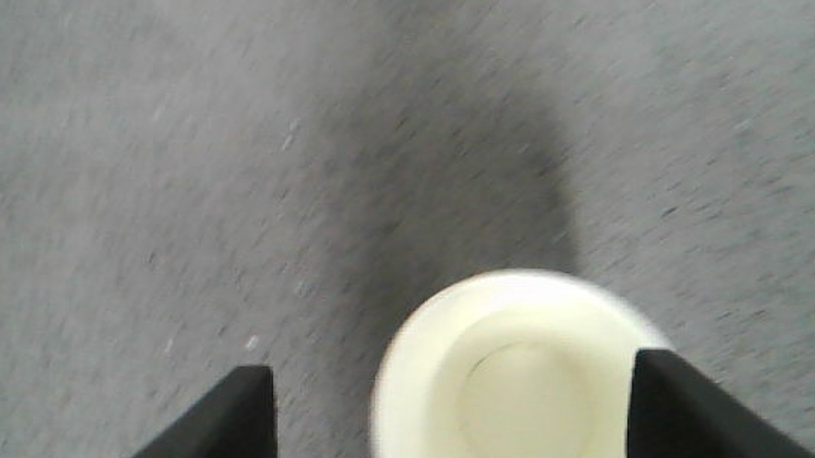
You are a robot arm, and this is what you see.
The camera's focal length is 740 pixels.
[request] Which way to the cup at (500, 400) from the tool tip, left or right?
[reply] Right
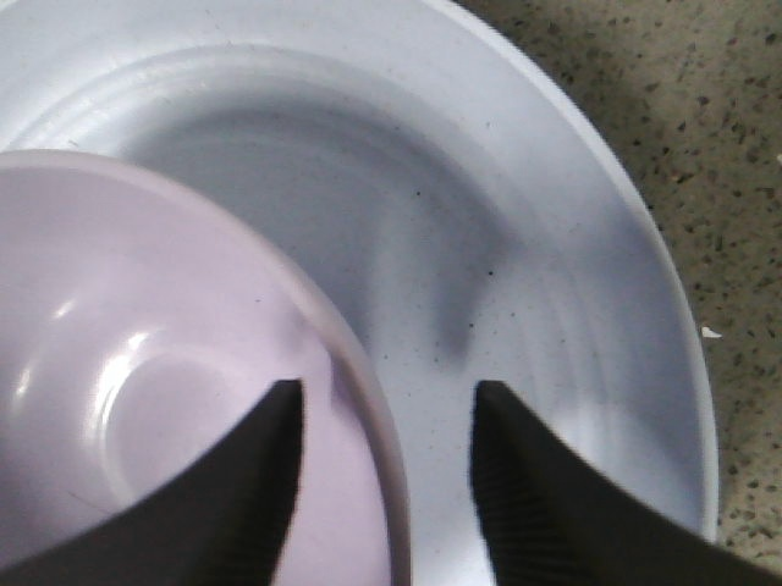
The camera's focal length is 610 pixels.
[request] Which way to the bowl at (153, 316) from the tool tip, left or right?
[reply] Left
